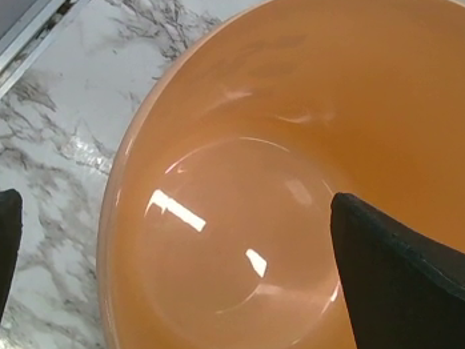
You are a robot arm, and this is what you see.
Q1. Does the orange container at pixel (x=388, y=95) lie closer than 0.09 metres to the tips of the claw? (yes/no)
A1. No

